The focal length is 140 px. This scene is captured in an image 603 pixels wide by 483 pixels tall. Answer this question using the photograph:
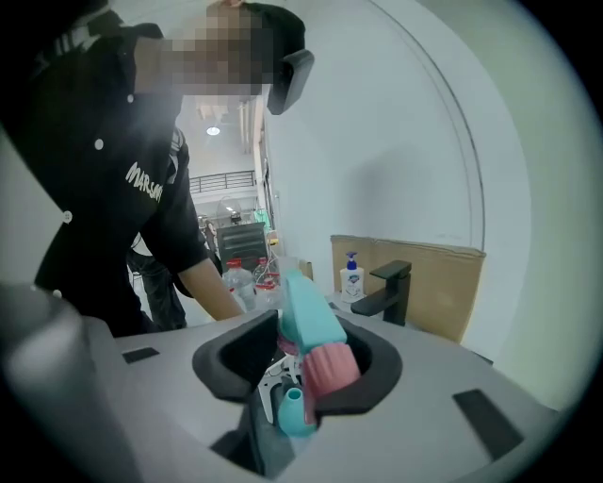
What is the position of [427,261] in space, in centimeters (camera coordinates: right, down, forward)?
(31.2, 5.5, 26.6)

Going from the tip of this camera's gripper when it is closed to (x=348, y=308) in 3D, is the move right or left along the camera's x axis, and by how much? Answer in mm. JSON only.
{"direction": "right", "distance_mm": 169}

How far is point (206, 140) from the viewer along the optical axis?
4.330 meters

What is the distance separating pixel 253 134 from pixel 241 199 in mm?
2648

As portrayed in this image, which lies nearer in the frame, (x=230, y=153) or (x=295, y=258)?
(x=295, y=258)

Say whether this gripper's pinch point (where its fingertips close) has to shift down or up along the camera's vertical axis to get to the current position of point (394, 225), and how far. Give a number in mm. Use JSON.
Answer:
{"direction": "up", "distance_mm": 92}

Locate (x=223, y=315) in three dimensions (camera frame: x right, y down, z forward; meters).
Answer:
(-0.191, 0.200, 0.317)

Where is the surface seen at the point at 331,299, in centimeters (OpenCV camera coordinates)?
(12.4, 22.1, 48.4)

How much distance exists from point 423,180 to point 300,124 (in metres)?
0.982

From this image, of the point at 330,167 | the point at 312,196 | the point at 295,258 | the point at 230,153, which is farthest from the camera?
the point at 230,153

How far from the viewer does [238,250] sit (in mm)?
1373

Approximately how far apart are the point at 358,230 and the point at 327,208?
10.45 inches

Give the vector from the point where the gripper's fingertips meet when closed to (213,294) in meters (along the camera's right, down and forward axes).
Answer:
(-0.204, 0.088, 0.205)

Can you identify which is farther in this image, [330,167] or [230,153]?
[230,153]

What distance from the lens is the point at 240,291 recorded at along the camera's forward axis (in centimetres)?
113.3

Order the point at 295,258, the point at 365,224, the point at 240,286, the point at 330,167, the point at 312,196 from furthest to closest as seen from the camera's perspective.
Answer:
the point at 295,258, the point at 240,286, the point at 312,196, the point at 330,167, the point at 365,224

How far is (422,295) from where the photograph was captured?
273mm

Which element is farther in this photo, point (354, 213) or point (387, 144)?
point (354, 213)

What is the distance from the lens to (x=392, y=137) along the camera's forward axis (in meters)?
0.313

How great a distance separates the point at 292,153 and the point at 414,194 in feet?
3.679

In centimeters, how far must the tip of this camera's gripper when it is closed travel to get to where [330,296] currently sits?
45.4

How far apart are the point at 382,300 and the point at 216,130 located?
665.9 cm

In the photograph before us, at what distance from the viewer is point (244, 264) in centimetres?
135.1

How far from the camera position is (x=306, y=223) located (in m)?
1.095

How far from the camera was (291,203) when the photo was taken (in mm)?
1408

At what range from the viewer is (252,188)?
5.601m

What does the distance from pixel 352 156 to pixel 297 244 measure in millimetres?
1048
